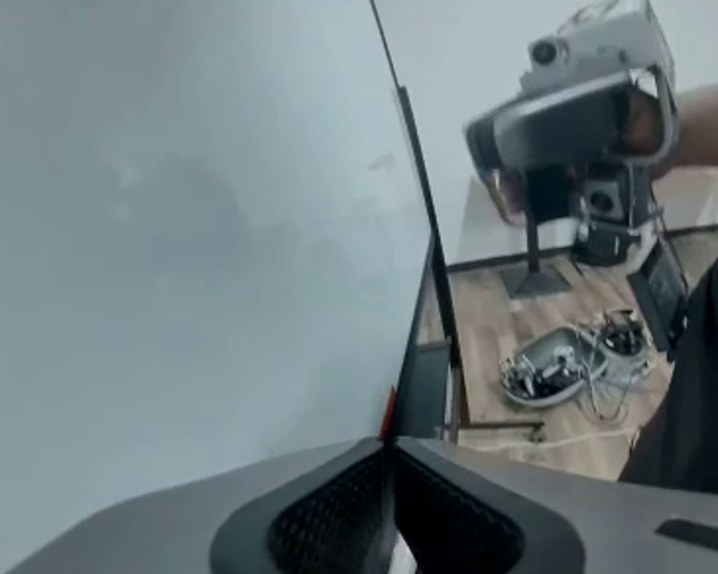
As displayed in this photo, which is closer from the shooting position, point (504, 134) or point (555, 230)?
point (504, 134)

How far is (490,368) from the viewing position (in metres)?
1.24

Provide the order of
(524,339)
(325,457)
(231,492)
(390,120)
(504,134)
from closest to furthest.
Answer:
1. (231,492)
2. (325,457)
3. (504,134)
4. (390,120)
5. (524,339)

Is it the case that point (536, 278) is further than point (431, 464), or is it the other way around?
point (536, 278)

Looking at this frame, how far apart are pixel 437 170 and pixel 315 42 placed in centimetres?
186.3

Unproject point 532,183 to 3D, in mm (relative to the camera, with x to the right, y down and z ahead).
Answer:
(114, -69, 172)

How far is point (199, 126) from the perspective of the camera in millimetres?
109

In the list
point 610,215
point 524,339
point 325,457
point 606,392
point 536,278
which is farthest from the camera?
point 536,278

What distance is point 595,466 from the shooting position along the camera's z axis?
70.6 centimetres

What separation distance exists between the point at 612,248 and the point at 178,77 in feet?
7.13

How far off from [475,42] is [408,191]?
1.74m

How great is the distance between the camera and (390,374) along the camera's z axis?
0.28m

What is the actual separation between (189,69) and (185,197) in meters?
0.06

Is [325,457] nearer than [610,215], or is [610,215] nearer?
[325,457]

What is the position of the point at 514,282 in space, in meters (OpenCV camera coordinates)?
(0.996, -0.034, 1.758)

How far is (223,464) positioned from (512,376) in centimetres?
120.7

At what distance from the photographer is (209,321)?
0.349 feet

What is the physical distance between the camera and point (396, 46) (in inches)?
61.24

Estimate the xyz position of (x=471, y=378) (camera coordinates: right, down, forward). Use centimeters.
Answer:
(50.0, 41.3, 124.2)

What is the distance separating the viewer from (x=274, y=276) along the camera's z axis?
147 millimetres

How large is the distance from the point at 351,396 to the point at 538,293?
1734 millimetres

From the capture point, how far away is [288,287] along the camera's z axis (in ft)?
0.51

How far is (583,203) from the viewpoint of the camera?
6.96 inches
